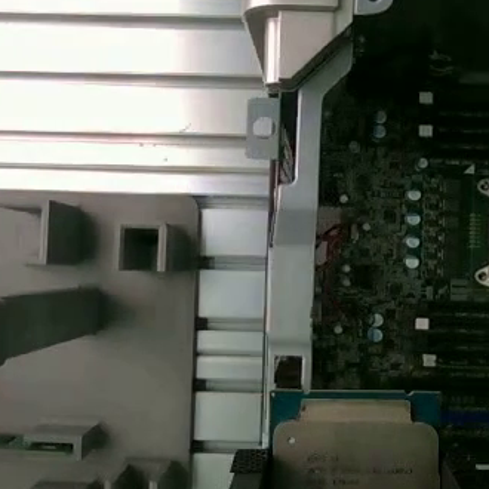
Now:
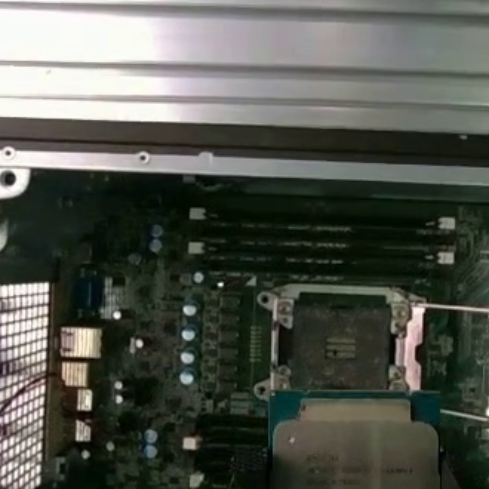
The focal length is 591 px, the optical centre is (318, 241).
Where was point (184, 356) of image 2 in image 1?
[409, 241]
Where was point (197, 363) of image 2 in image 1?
[420, 249]
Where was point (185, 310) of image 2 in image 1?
[410, 195]
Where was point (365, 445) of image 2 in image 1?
moved
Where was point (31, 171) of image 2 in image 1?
out of view
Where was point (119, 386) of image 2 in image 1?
[347, 269]
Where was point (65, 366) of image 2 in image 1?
hidden
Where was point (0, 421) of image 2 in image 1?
hidden
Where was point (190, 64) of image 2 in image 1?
out of view
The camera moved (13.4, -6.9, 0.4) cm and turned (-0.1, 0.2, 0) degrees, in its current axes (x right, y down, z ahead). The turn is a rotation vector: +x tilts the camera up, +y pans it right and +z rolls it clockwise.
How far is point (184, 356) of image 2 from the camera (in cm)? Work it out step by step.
In image 1: (409, 241)
Lens distortion: small
With the camera's turn undone = (409, 241) rotated by (0.1, -0.2, 0) degrees = (407, 240)
Shift in x = 407 - 184 = 223 px
Pixels from centre = 407 - 318 = 89 px
Depth = (focal length * move right - pixels from centre * move ahead) / shift = (591 * 13.4 - 89 * 0.4) / 223 = (7919.4 - 35.6) / 223 = 7883.8 / 223 = 35.4 cm
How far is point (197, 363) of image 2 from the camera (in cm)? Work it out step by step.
In image 1: (420, 249)
Lens distortion: small
With the camera's turn undone = (420, 249) rotated by (0.1, -0.2, 0) degrees = (418, 248)
Shift in x = 418 - 197 = 221 px
Pixels from centre = 418 - 318 = 100 px
Depth = (focal length * move right - pixels from centre * move ahead) / shift = (591 * 13.4 - 100 * 0.4) / 221 = (7919.4 - 40) / 221 = 7879.4 / 221 = 35.7 cm
